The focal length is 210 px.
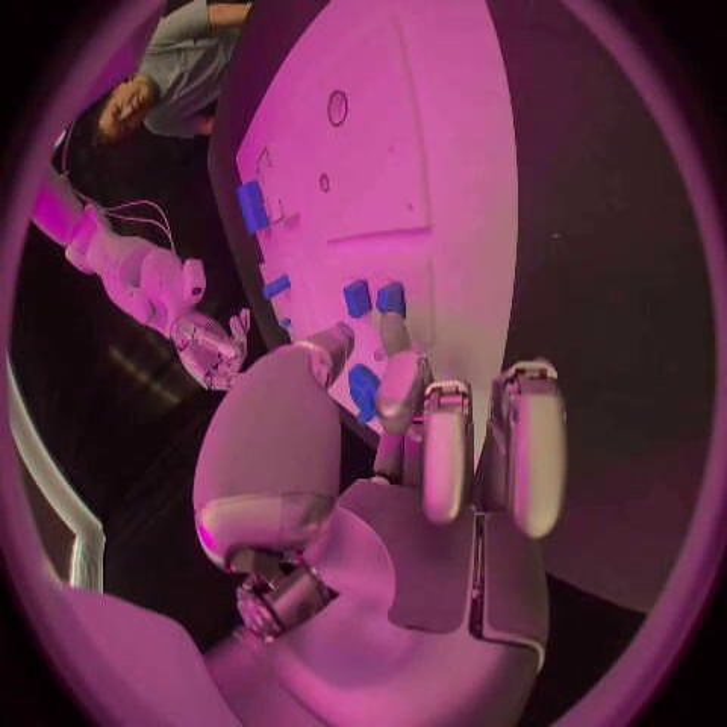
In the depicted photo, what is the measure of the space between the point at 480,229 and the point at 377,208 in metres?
0.070

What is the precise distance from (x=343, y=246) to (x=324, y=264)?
0.126ft

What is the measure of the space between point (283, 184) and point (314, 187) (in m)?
0.047

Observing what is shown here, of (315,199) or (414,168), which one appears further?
(315,199)

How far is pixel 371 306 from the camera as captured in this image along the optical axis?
179 mm

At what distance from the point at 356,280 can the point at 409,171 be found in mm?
92

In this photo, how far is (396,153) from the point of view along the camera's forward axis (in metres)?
0.099

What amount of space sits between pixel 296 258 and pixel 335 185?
0.385 feet

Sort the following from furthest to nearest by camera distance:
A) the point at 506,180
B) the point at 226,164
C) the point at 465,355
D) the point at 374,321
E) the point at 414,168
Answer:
1. the point at 226,164
2. the point at 374,321
3. the point at 465,355
4. the point at 414,168
5. the point at 506,180

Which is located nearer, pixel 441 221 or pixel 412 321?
pixel 441 221

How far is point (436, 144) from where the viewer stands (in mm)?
86

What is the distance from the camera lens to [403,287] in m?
0.146

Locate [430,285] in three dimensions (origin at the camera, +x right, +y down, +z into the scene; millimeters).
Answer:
(44, -44, 133)

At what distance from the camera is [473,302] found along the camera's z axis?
4.64 inches

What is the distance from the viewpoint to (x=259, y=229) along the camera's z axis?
0.795 feet

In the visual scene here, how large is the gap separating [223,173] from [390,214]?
0.449 meters

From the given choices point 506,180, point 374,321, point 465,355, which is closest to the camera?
point 506,180

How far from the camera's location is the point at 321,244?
192mm

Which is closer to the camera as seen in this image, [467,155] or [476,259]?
[467,155]

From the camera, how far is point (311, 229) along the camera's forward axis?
0.624 ft

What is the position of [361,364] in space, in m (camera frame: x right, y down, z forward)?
(-0.008, -0.002, 0.246)

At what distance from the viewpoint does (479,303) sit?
11.5 cm

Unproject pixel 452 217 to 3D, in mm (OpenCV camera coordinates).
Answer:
(50, -70, 102)
